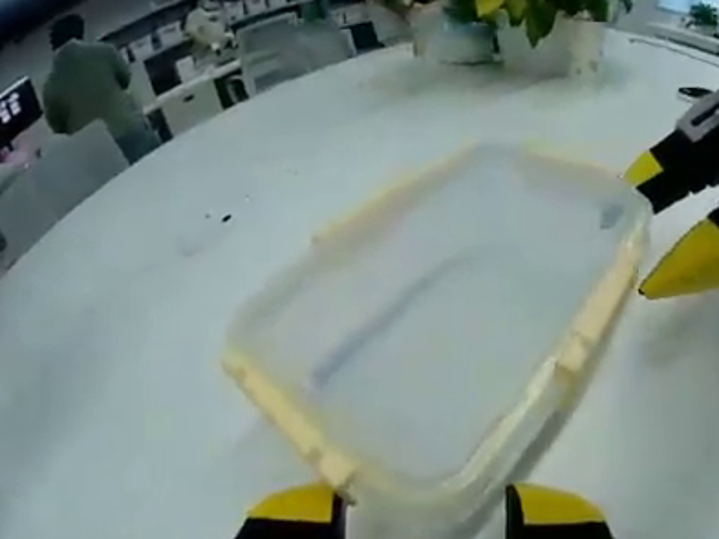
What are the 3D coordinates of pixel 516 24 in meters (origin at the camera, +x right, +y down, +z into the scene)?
(0.221, -0.392, 0.478)

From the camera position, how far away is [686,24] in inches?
77.77

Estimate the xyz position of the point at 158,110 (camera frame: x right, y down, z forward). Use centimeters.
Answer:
(-144.6, -111.8, 228.0)

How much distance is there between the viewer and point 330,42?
242.9 cm

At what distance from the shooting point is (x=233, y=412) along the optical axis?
195 millimetres

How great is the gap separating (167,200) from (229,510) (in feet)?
1.465

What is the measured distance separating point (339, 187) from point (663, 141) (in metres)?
0.273

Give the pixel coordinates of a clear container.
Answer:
(443,338)

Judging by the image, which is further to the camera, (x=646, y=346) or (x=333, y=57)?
(x=333, y=57)

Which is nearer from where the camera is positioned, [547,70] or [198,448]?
[198,448]

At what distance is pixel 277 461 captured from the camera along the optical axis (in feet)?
0.546

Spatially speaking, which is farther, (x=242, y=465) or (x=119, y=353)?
(x=119, y=353)

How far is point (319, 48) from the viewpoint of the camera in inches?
94.60

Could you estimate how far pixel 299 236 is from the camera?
0.310 m

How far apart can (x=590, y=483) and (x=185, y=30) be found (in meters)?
4.748

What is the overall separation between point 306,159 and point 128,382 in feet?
1.007

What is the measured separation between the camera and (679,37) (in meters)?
1.911

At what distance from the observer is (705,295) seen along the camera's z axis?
6.45 inches
